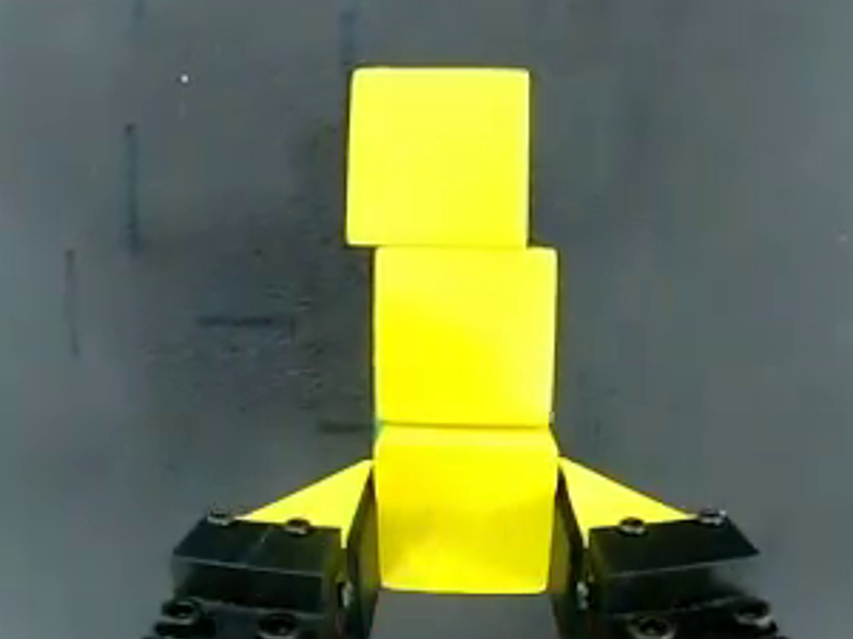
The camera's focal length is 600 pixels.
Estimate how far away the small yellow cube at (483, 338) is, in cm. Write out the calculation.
Physical size ~ 2.8 cm
Edges: (376, 336), (553, 340)
Size in the image = sqrt((553 - 376)**2 + (340 - 336)**2) = 177 px
Depth = focal length * physical size / size in the image = 600 * 2.8 / 177 = 9.5 cm
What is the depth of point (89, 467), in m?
0.196
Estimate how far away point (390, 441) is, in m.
0.097
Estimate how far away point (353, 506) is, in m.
0.092
